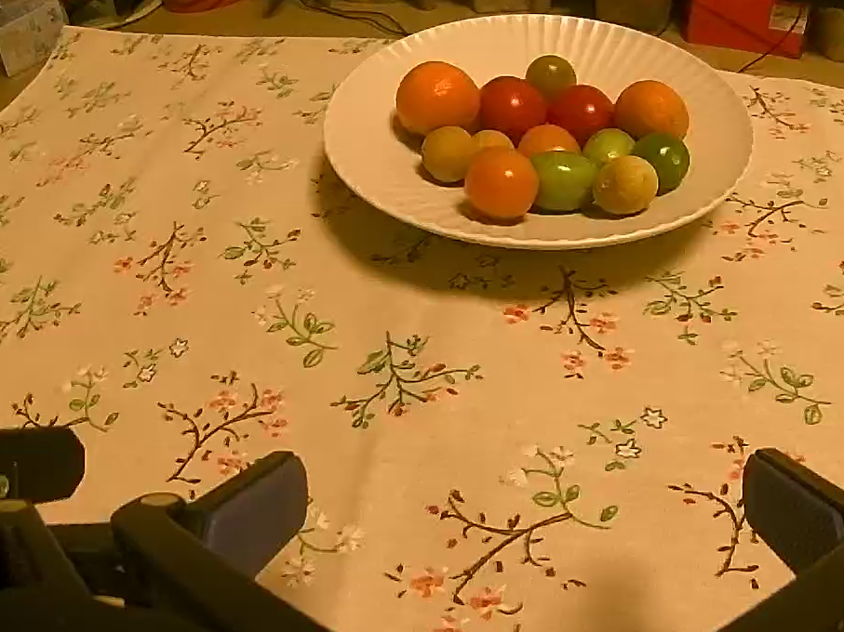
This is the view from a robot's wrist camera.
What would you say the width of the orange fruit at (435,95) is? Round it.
I'd say 4 centimeters.
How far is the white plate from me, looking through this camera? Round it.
That's 31 centimeters.
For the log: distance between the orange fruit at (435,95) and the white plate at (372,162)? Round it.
Roughly 4 centimeters in a straight line.
